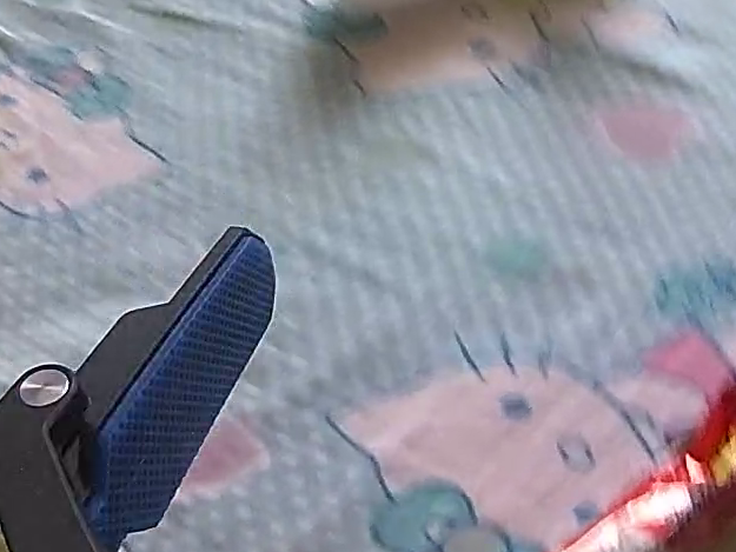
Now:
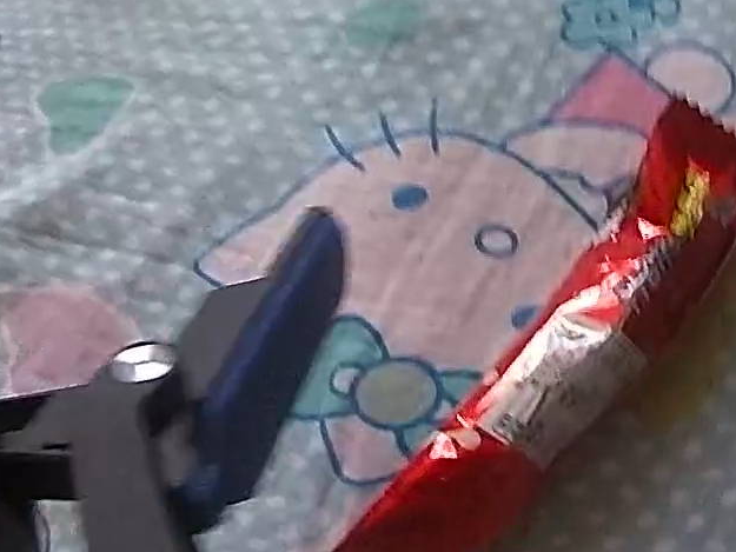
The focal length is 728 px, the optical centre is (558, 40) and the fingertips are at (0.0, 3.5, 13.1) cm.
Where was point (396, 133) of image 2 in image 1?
[512, 353]
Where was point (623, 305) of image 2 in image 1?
[664, 520]
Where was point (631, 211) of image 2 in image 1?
[682, 449]
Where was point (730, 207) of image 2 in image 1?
out of view
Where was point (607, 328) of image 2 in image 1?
[649, 534]
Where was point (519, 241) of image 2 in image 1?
[593, 456]
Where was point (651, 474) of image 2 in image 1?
out of view
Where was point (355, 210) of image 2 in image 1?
[468, 407]
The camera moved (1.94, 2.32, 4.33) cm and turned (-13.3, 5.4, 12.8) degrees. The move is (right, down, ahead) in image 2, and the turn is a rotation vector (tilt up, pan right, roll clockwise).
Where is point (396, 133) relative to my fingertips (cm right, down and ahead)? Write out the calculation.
In image 1: (512, 353)
Lens distortion: noticeable, but triangulation still works here
Without the rotation = (512, 353) rotated by (13.3, -5.4, -12.8) degrees = (497, 180)
Shift in x = 497 - 396 = 101 px
Pixels from centre = 497 - 558 = -61 px
Depth = (focal length * move right - pixels from centre * move ahead) / shift = (728 * 1.94 - (-61) * 4.33) / 101 = (1412.32 - (-264.13)) / 101 = 1676.45 / 101 = 16.6 cm
Right of the camera ≈ -3.8 cm
Down from the camera ≈ 2.2 cm
From the fingertips = (right, down, depth) - fingertips = (-3.8, 2.2, 16.6) - (0.0, 3.5, 13.1) = (-3.8, -1.3, 3.5) cm
Would the fingertips close on that exact spot? no
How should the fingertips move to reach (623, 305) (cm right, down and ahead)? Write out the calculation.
In image 1: (664, 520)
Lens distortion: too large to triangulate
Depth by eye ≈ 11.8 cm
Right of the camera ≈ 1.1 cm
Down from the camera ≈ 4.5 cm
From the fingertips = (right, down, depth) - fingertips = (1.1, 4.5, 11.8) - (0.0, 3.5, 13.1) = (1.1, 1.0, -1.3) cm
Would the fingertips close on that exact spot? yes
